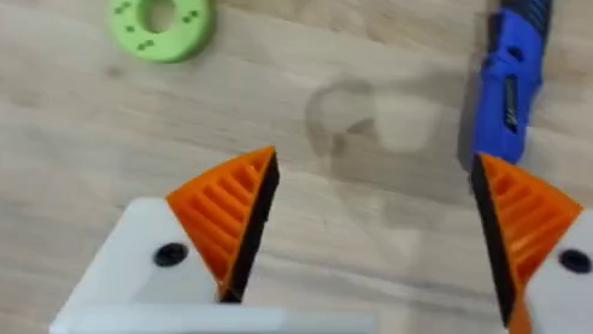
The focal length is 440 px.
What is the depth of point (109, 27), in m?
0.42
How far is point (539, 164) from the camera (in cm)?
42.3
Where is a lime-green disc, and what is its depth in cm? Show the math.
Position in the image: (169, 46)
Endpoints: (109, 13), (212, 13)
Span in the image = 212 - 109 = 103 px
Actual span: about 9.4 cm
Distance from the camera = focal length * actual span / span in the image = 440 * 9.4 / 103 = 40.2 cm
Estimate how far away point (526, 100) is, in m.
0.38
